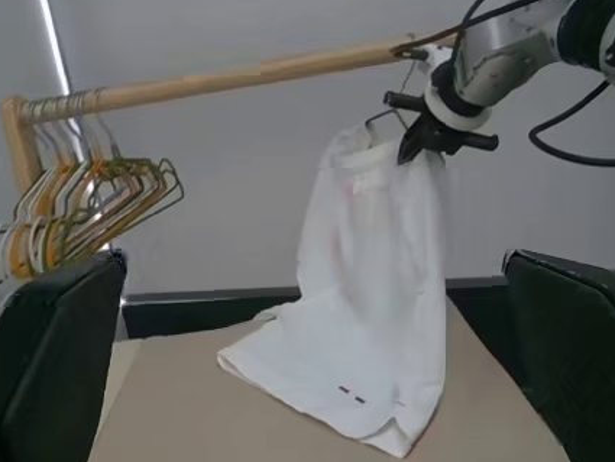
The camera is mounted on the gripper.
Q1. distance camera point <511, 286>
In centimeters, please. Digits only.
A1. 10.6

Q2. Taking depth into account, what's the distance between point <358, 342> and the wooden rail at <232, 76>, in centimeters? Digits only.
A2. 36.7

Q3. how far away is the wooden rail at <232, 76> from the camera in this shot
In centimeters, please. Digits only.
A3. 72.7

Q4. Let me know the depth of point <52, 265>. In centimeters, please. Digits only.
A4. 62.9

